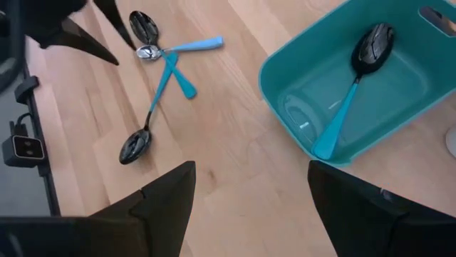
### If this image were projected onto a thin screen and watched from behind the screen, would the blue handle at (187, 88) appear to the left or right of the dark spoon at (371, 53)?
right

### If the dark spoon at (371, 53) were shoved to the left across the picture, would it head toward the edge or the middle?
the middle

